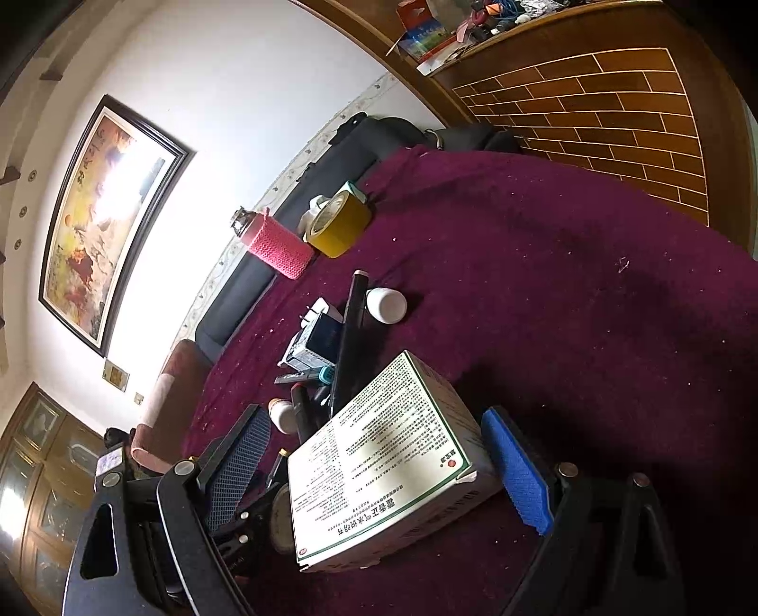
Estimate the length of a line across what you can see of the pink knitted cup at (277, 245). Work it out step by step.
Physical size ≈ 7.8 cm
Endpoints: (264, 261), (291, 231)
Size in pixels = √((291 - 264)² + (261 - 231)²) = 40 px
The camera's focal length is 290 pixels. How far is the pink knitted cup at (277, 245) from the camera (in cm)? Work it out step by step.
Distance from the camera = focal length · physical size / size in pixels = 290 · 7.8 / 40 = 56.5 cm
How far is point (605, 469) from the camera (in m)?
0.07
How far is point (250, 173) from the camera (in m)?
1.43
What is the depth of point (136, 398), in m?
2.02
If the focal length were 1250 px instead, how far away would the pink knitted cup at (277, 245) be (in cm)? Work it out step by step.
Distance from the camera = focal length · physical size / size in pixels = 1250 · 7.8 / 40 = 243.8 cm
